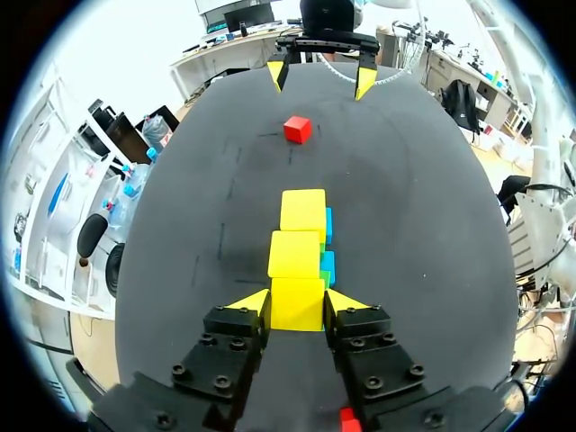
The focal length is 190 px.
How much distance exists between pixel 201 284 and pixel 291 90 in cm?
42.9

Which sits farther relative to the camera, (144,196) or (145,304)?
(144,196)

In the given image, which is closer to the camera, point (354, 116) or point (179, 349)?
point (179, 349)

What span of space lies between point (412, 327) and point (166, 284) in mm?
306

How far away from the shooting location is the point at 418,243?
193 millimetres

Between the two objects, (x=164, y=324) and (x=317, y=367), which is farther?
(x=164, y=324)

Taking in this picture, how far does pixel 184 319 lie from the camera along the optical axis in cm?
18.0

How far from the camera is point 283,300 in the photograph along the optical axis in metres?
0.100

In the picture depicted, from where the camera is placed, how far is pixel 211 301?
190mm

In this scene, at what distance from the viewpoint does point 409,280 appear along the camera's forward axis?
0.176 m

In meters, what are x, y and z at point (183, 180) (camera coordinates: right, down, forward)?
(-0.195, -0.068, 0.278)

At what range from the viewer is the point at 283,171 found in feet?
0.845

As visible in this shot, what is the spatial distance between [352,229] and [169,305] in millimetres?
253

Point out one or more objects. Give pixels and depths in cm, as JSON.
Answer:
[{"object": "end yellow cube", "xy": [297, 309], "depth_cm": 9.8}]

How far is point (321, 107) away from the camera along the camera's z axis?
0.321m

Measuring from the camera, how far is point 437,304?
0.516 feet

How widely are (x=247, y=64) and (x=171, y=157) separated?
9.765 ft

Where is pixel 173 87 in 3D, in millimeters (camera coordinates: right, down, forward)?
(-1710, -1833, 1714)
